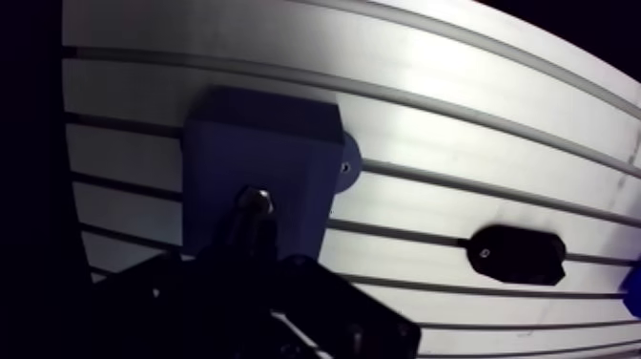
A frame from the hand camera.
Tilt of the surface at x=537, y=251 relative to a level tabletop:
66°
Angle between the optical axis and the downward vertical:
27°
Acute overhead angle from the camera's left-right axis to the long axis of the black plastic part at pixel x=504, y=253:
2°
